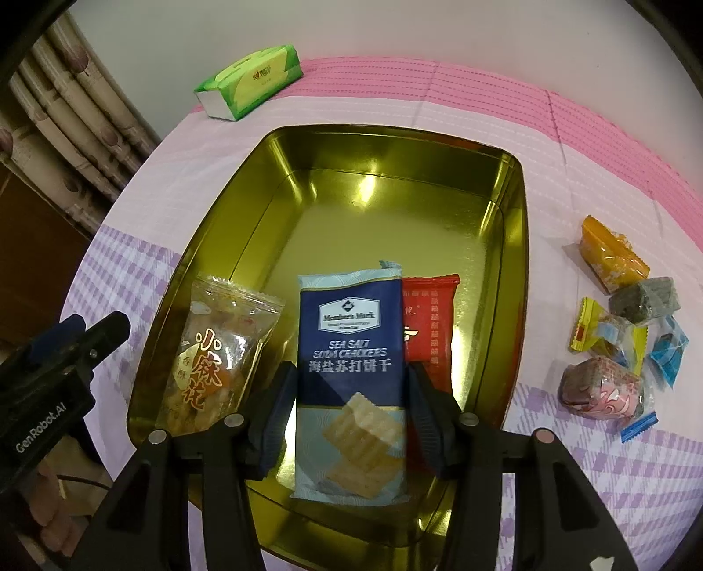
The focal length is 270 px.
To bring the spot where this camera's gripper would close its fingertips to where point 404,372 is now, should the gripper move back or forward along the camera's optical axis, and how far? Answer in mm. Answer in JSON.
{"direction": "back", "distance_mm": 25}

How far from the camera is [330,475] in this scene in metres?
0.089

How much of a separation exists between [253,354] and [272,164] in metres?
0.140

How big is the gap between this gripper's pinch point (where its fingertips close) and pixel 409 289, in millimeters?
52

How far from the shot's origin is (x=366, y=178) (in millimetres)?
191

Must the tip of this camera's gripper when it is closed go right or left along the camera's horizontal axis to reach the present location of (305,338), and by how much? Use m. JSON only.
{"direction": "left", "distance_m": 0.019}

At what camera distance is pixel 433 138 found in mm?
137

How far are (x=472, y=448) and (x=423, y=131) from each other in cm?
16.2

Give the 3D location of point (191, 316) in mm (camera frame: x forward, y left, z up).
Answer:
(125, 82, -9)

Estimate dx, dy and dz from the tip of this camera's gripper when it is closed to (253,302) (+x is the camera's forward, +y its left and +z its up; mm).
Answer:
(9, 52, 35)

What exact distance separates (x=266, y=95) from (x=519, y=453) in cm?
42.6

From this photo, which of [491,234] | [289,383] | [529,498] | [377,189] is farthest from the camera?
[377,189]

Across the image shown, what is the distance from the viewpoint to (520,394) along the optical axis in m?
0.121

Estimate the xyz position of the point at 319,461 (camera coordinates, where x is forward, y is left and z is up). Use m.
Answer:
(0.092, 0.012, -0.063)

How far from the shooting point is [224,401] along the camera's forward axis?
116 millimetres

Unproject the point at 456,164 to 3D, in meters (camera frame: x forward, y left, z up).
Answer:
(0.148, -0.068, 0.086)

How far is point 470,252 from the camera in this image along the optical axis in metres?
0.155

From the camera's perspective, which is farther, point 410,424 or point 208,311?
point 208,311

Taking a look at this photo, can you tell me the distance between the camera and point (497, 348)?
0.118 metres

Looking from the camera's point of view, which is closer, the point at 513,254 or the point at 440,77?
the point at 513,254

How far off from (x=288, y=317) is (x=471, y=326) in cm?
10.8

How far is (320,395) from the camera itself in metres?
0.102

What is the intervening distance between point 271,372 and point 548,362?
164mm

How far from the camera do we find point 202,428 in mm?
109

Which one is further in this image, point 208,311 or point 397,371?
point 208,311

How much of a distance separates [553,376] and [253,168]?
233 mm

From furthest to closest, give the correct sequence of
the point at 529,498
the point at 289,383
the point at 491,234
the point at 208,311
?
the point at 491,234
the point at 208,311
the point at 289,383
the point at 529,498
